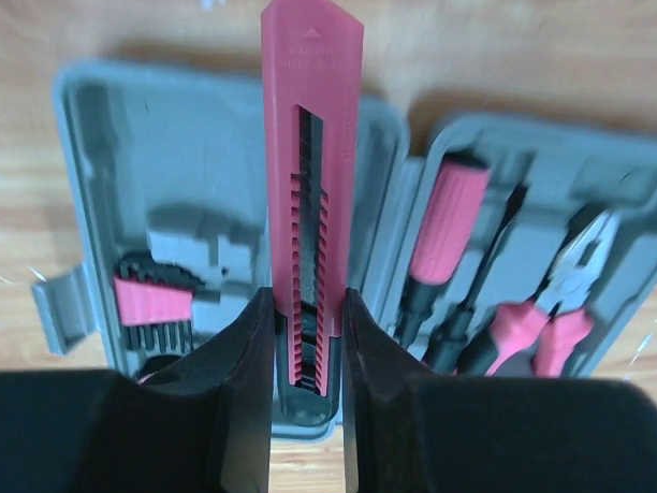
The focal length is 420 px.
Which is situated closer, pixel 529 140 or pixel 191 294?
pixel 529 140

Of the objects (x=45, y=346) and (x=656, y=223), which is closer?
(x=656, y=223)

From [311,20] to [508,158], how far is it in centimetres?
11.0

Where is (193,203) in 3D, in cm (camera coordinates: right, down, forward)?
(-5.9, -1.9, 18.3)

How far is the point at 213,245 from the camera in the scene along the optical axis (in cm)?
17.7

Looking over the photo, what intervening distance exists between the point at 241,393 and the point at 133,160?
12.8cm

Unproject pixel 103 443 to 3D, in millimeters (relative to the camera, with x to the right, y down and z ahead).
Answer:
(-20, 18, 38)

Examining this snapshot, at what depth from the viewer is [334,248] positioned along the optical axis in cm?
12.4

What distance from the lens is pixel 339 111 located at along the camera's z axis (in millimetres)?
102

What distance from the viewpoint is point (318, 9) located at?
8.9 cm

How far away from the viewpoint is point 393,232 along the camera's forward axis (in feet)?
0.570

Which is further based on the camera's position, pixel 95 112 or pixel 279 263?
pixel 95 112

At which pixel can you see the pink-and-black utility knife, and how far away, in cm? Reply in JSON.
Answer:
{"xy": [309, 142], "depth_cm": 10.8}

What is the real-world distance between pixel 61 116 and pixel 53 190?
5.5 cm

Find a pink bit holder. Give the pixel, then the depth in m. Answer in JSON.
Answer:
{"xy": [151, 303], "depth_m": 0.196}

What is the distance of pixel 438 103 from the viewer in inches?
6.56

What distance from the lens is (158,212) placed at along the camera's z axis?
18.2cm

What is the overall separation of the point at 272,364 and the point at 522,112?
14.0 centimetres

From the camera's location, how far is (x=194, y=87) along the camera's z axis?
13.9 cm
